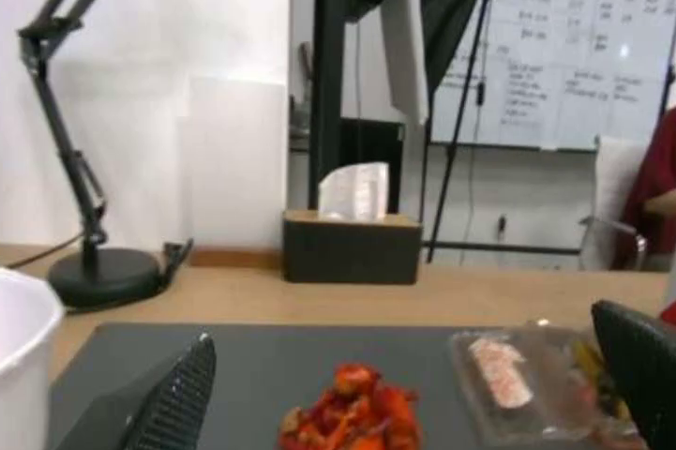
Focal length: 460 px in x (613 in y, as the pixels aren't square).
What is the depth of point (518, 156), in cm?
292.9
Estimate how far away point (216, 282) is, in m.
0.708
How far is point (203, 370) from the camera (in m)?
0.110
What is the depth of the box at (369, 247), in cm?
75.5
